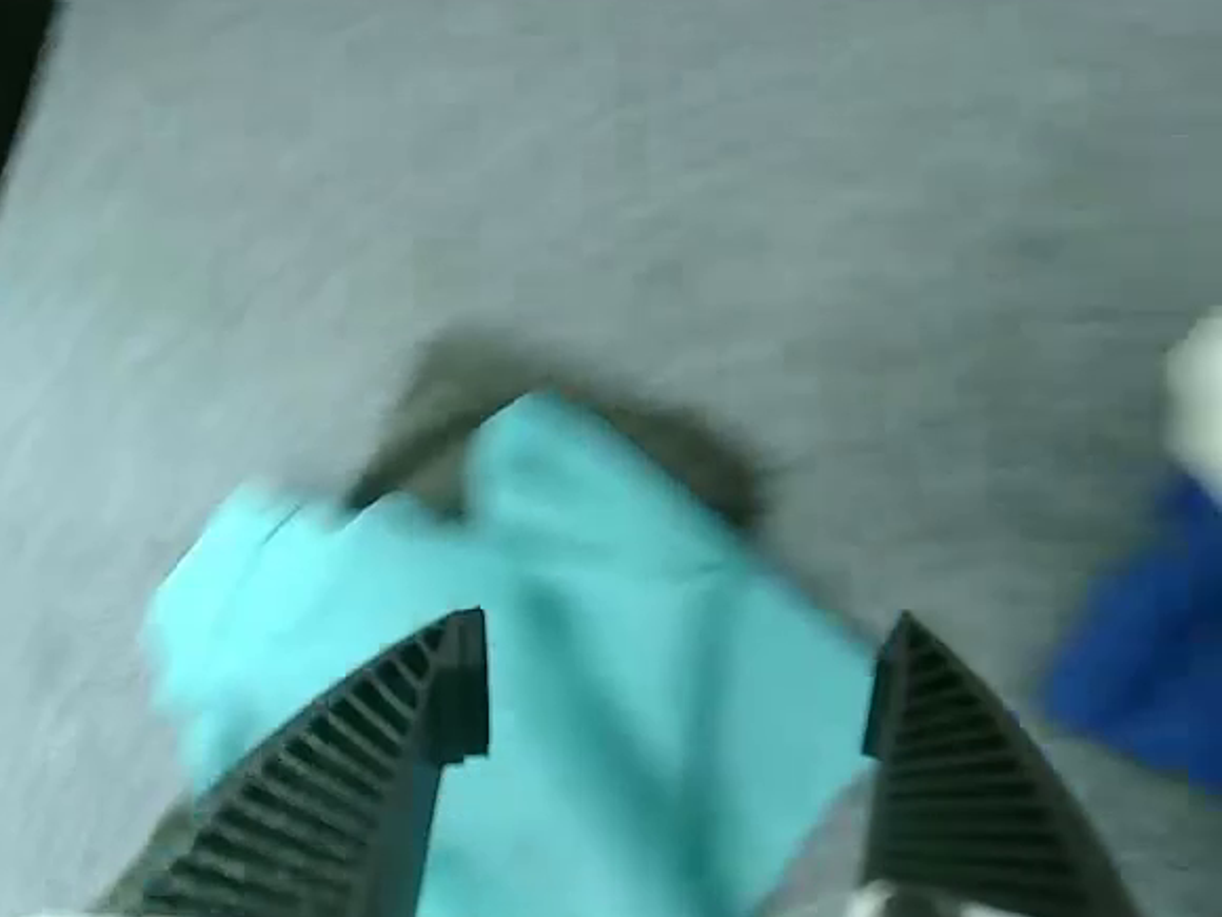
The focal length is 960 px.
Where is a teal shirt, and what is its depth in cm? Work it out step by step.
Location: (612, 644)
Opposite edges: (256, 485), (753, 909)
Size in pixels = sqrt((753 - 256)**2 + (909 - 485)**2) = 653 px
Real size ~ 21.7 cm
Distance from the camera = focal length * real size / size in pixels = 960 * 21.7 / 653 = 31.9 cm
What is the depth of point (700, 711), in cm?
29.5
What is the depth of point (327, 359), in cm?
34.8
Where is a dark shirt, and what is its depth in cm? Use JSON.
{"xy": [487, 380], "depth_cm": 33.1}
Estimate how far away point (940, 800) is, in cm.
9.4
